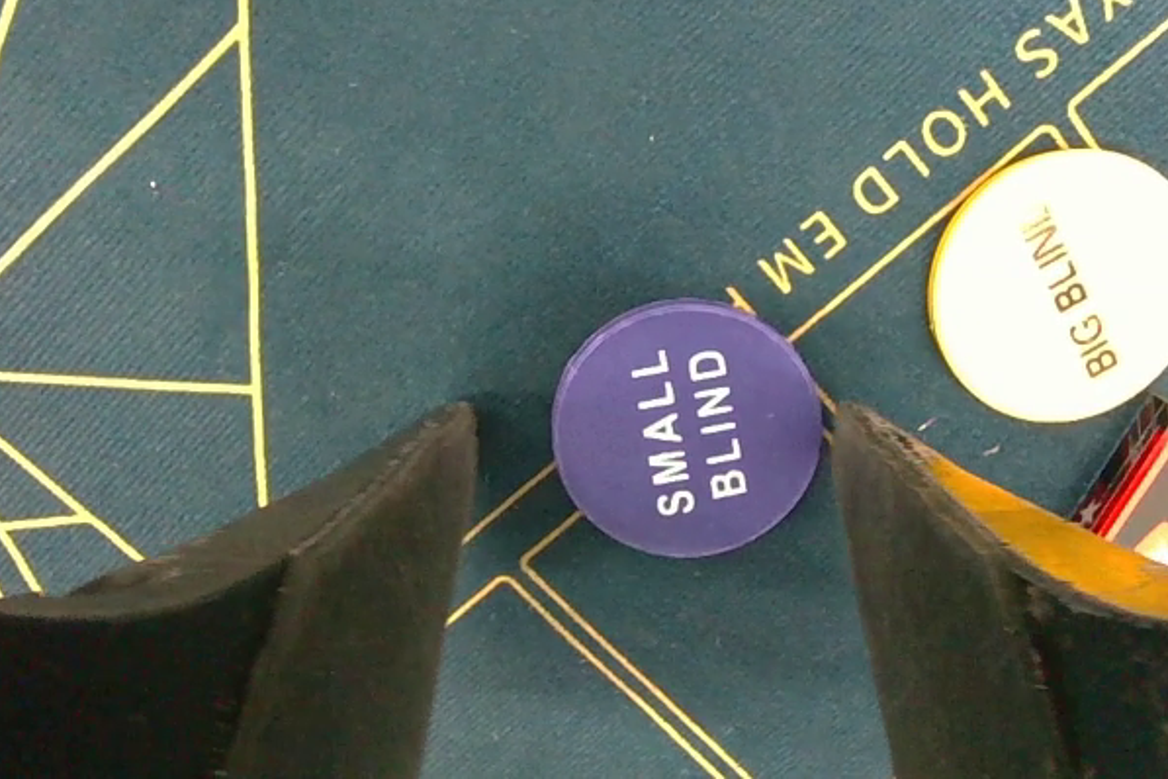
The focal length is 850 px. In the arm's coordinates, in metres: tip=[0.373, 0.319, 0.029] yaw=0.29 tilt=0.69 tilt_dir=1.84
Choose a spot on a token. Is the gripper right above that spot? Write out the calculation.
Token: pixel (687, 408)
Where the gripper would land: (648, 467)
Error right in the image ≈ 0.008 m
Error up in the image ≈ 0.011 m
Image right, in the arm's axes = (cos(yaw), sin(yaw)) = (cos(0.29), sin(0.29)) = (0.958, 0.286)
Image up, in the arm's axes = (-sin(yaw), cos(yaw)) = (-0.286, 0.958)
Move = error right * image right + error up * image up = 0.008 * (0.958, 0.286) + 0.011 * (-0.286, 0.958) = (0.005, 0.013) m
New position = tip + move = (0.373, 0.319) + (0.005, 0.013) = (0.378, 0.332) m
Length of the move = sqrt(0.005^2 + 0.013^2) = 0.014 m
Lined up (within 0.02 m)? 0.014 < 0.02, so yes
